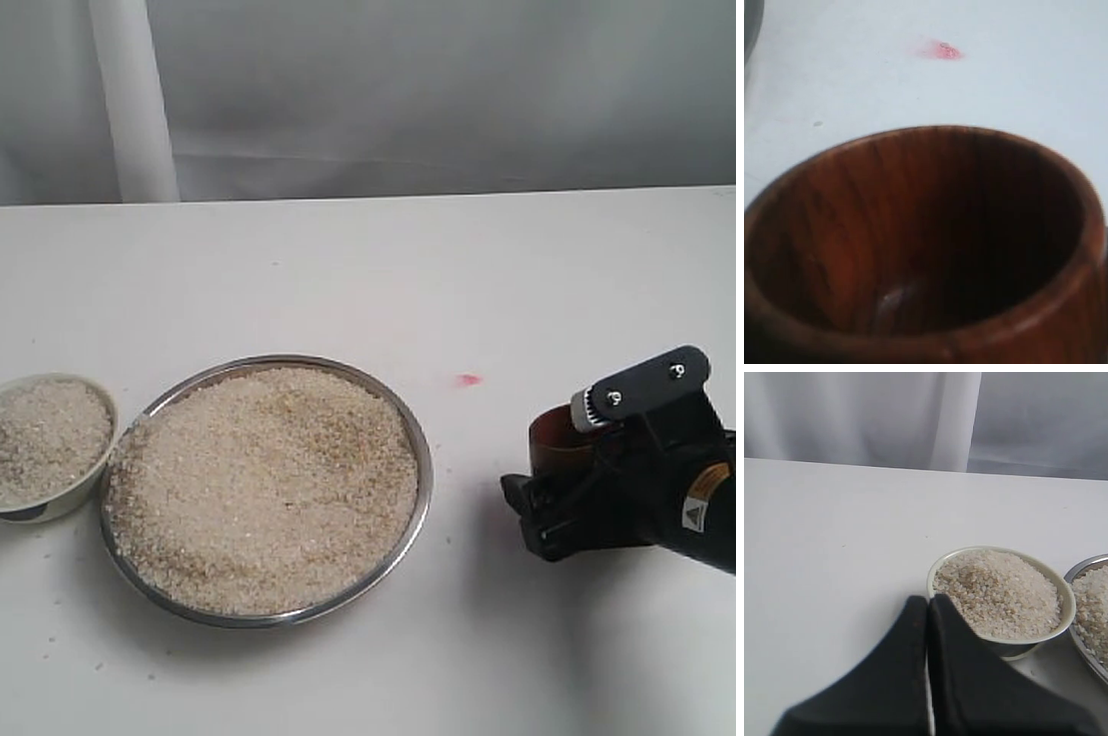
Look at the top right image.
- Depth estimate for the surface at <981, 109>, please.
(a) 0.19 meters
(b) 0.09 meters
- a
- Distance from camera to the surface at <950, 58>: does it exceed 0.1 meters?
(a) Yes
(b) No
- a
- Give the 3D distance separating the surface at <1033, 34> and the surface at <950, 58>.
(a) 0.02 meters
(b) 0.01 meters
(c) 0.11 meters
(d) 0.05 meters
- d
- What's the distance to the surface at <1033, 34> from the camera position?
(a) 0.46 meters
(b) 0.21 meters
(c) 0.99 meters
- b
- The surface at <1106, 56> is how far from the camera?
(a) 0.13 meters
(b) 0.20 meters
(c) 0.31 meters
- b
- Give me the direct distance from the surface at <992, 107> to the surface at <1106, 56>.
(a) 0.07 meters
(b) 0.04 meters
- a
